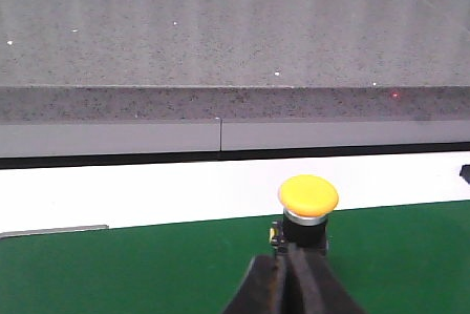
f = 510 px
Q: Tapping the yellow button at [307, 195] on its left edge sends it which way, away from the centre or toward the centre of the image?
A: away from the centre
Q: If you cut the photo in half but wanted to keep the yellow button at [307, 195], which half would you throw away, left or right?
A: left
